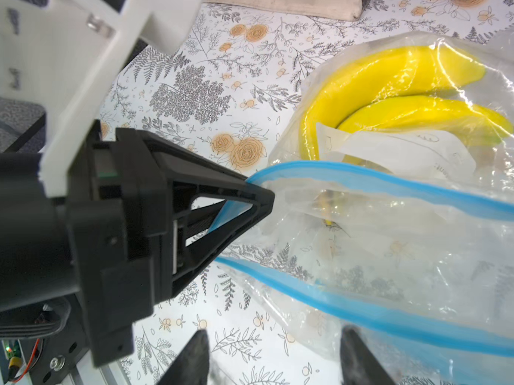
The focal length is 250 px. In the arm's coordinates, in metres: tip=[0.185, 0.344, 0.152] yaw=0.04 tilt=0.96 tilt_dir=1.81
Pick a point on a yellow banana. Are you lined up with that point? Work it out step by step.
Yellow banana: pixel (480, 127)
Spot straight below the gripper: (316, 339)
Gap right in the image ≈ 0.154 m
Gap up in the image ≈ 0.152 m
Image right, in the arm's axes = (cos(yaw), sin(yaw)) = (cos(0.04), sin(0.04)) = (0.999, 0.040)
Image up, in the arm's axes = (-sin(yaw), cos(yaw)) = (-0.040, 0.999)
Move = gap right × image right + gap up × image up = 0.154 × (0.999, 0.040) + 0.152 × (-0.040, 0.999) = (0.148, 0.158) m
Target = tip + move = (0.185, 0.344) + (0.148, 0.158) = (0.333, 0.502) m
Distance to move = √(0.148² + 0.158²) = 0.216 m
Lined up (within 0.02 m)? 0.216 ≥ 0.02, so no
